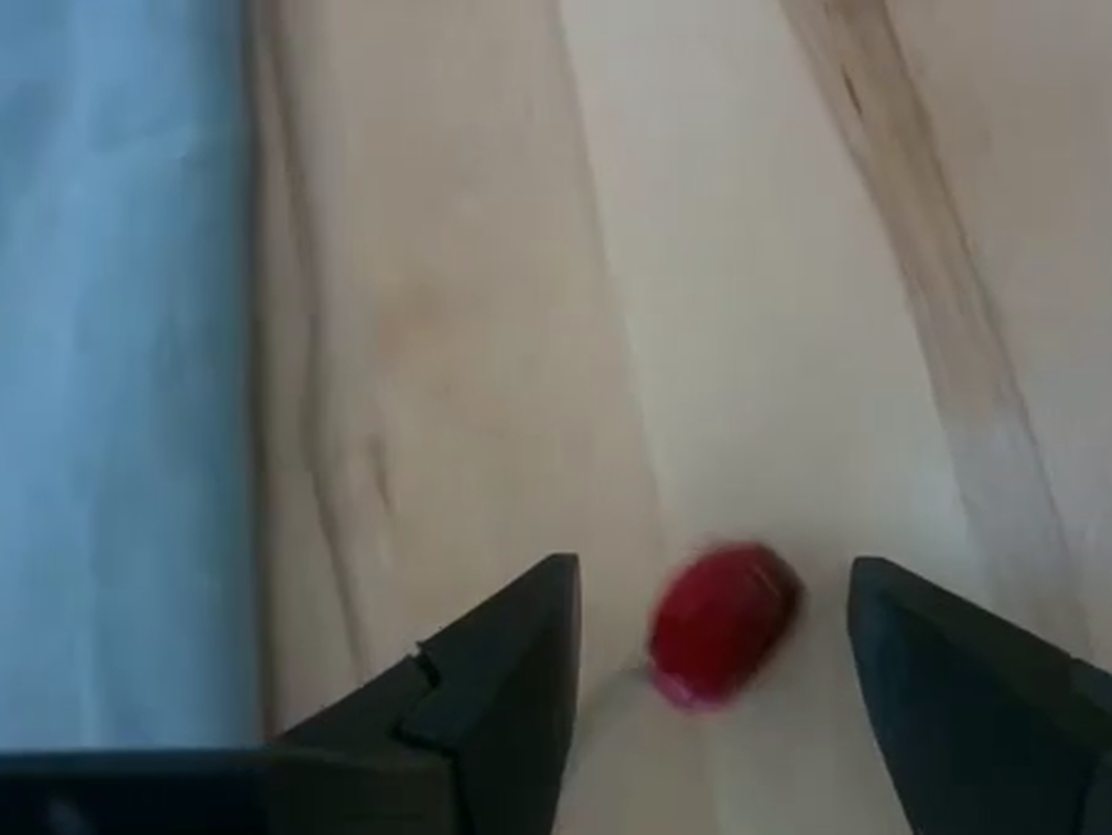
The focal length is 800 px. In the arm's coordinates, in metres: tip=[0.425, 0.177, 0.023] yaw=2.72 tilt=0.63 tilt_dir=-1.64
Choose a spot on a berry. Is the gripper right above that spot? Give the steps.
Berry: pixel (718, 625)
Going straight down, the gripper lands at: (719, 591)
Offset right in the picture ≈ 0.000 m
Offset up in the picture ≈ -0.005 m
Picture right, in the arm's axes = (cos(yaw), sin(yaw)) = (cos(2.72), sin(2.72)) = (-0.912, 0.409)
Picture up, in the arm's axes = (-sin(yaw), cos(yaw)) = (-0.409, -0.912)
Move = offset right · picture right + offset up · picture up = 0.000 · (-0.912, 0.409) + (-0.005) · (-0.409, -0.912) = (0.002, 0.005) m
Target = tip + move = (0.425, 0.177) + (0.002, 0.005) = (0.427, 0.182) m
Length of the move = √(0.002² + 0.005²) = 0.005 m
Lined up (within 0.02 m)? 0.005 < 0.02, so yes
